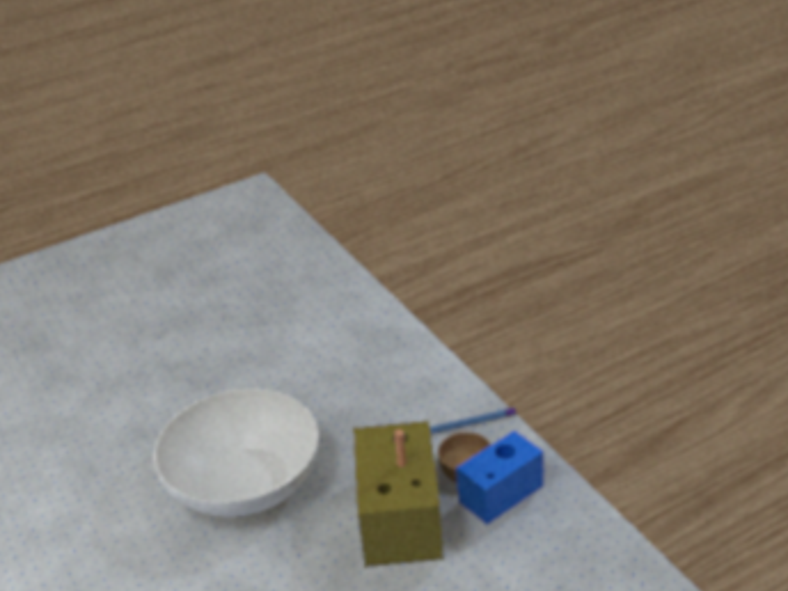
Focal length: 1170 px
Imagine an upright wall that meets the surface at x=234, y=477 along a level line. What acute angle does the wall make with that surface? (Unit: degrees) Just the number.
90

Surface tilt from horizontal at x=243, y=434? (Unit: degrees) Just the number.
38

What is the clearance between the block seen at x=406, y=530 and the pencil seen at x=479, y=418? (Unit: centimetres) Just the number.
4.9

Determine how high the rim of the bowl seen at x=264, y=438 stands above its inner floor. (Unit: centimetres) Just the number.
4.5

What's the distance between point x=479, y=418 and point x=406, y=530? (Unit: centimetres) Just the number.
18.6

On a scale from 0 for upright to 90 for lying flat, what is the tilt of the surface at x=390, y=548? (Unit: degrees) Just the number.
0

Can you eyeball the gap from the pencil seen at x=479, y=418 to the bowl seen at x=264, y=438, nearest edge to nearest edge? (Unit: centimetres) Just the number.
9.4

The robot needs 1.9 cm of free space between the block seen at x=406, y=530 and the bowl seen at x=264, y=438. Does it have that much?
Yes.

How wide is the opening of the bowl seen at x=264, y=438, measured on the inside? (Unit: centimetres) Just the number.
14.4

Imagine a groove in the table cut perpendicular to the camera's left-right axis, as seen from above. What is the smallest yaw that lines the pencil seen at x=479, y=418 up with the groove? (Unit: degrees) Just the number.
79

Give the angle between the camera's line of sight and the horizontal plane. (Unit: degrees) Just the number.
36

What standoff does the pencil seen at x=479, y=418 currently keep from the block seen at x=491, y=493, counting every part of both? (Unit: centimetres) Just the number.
6.1

